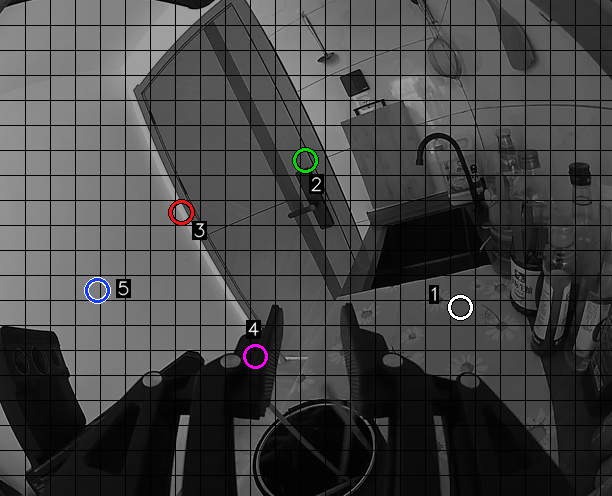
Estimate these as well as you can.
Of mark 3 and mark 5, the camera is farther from mark 3.
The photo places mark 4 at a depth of 8.4 centimetres.
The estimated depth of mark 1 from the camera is 41.1 centimetres.
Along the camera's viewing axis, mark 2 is 105.2 centimetres out.
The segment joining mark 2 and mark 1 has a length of 84.9 centimetres.
